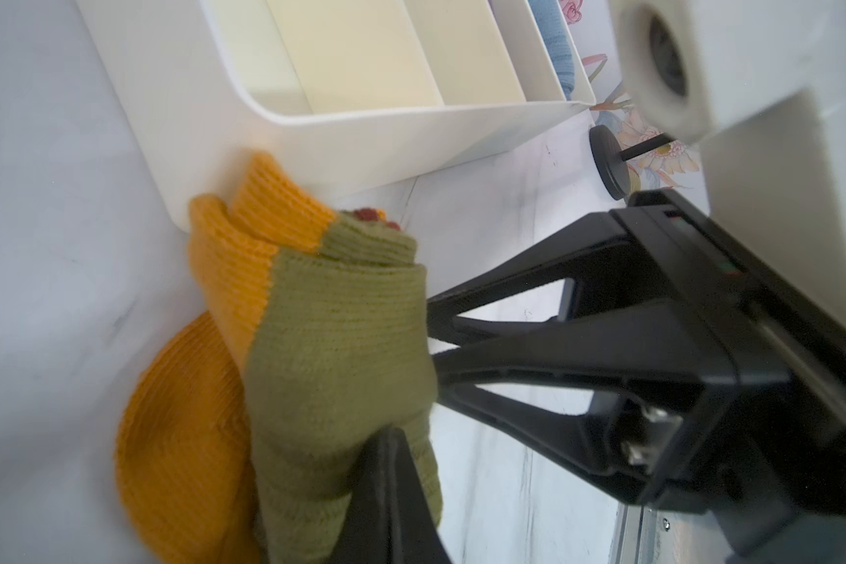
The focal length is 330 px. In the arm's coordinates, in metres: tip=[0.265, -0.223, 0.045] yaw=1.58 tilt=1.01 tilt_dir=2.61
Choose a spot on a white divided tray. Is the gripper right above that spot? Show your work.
White divided tray: pixel (185, 35)
Going straight down, the gripper lands at: (318, 439)
Error right in the image ≈ -0.068 m
Error up in the image ≈ 0.075 m
Image right, in the arm's axes = (cos(yaw), sin(yaw)) = (cos(1.58), sin(1.58)) = (-0.009, 1.000)
Image up, in the arm's axes = (-sin(yaw), cos(yaw)) = (-1.000, -0.009)
Move = error right × image right + error up × image up = -0.068 × (-0.009, 1.000) + 0.075 × (-1.000, -0.009) = (-0.074, -0.069) m
Goal = tip + move = (0.265, -0.223) + (-0.074, -0.069) = (0.191, -0.292) m
Length of the move = √((-0.074)² + (-0.069)²) = 0.101 m
Lined up (within 0.02 m)? 0.101 ≥ 0.02, so no
